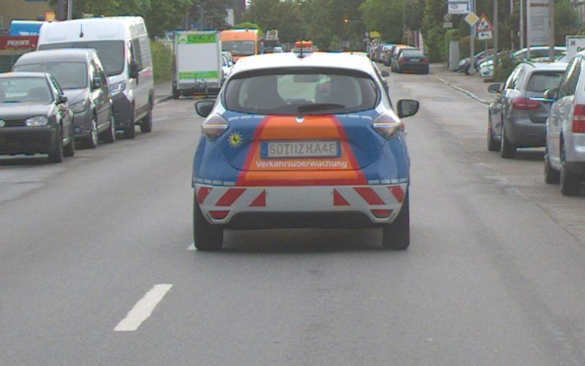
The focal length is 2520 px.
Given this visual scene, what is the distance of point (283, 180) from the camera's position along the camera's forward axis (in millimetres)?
18795

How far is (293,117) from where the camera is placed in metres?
18.9

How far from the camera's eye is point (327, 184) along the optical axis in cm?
1881

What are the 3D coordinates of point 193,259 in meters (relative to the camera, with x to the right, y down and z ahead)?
(-0.75, 0.57, 19.02)

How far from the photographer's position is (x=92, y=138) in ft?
137

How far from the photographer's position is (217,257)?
62.8ft

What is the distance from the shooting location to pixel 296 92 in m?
18.9

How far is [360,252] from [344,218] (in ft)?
1.41

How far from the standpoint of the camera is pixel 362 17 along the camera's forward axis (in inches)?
742

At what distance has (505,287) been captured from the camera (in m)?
17.1

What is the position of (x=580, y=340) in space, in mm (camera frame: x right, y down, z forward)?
(1602, 869, 14006)

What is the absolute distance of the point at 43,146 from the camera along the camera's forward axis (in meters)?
38.9

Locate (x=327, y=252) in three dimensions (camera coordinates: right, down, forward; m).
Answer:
(0.27, 0.52, 19.26)
